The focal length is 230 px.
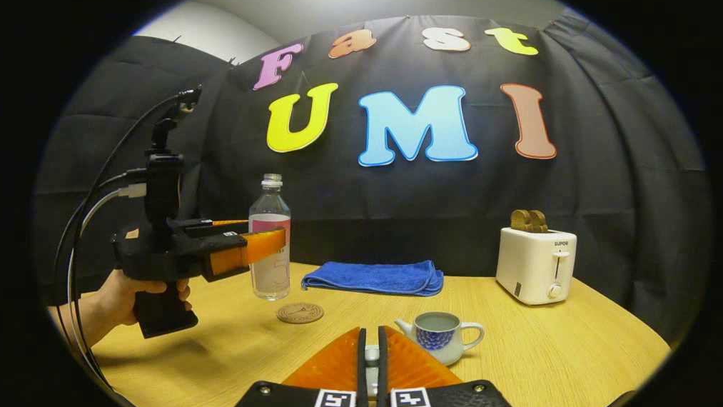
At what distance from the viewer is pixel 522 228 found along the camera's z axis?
1.346ft

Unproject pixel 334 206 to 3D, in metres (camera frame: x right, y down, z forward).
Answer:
(-0.083, 0.010, 0.692)

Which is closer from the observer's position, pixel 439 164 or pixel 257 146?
pixel 439 164

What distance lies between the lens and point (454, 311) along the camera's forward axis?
1.160 feet

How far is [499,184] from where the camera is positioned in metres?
0.550

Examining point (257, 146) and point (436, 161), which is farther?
point (257, 146)

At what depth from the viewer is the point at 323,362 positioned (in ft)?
0.276

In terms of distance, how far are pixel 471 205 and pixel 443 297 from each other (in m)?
0.290

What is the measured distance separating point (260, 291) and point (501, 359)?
1.108ft

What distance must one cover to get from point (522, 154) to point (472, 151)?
163mm

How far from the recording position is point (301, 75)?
786mm

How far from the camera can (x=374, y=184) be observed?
0.656m

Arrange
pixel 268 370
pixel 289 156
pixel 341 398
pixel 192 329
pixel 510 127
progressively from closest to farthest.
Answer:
pixel 341 398 → pixel 268 370 → pixel 192 329 → pixel 510 127 → pixel 289 156

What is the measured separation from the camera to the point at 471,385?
0.051 metres

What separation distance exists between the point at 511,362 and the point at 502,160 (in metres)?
0.567

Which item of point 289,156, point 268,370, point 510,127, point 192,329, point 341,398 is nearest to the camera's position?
point 341,398

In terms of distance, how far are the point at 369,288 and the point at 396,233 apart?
0.208m

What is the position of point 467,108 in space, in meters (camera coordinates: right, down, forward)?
(0.312, -0.337, 0.583)

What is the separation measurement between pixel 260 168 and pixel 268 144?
0.100 metres

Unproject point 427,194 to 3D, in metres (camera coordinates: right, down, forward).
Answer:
(0.180, -0.030, 0.609)

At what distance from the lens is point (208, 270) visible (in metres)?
0.167

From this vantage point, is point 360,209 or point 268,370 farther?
point 360,209

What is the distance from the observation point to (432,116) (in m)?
0.613
